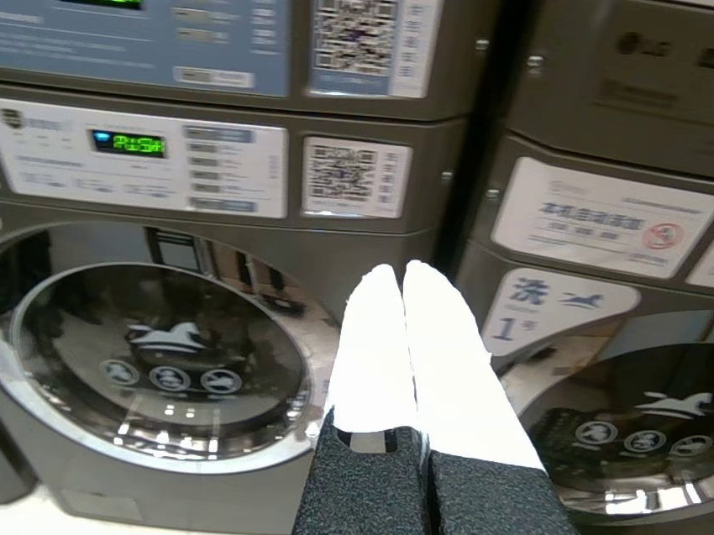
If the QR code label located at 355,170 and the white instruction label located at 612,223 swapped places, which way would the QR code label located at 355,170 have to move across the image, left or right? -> right
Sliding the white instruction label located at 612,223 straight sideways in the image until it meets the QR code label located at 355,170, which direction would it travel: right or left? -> left
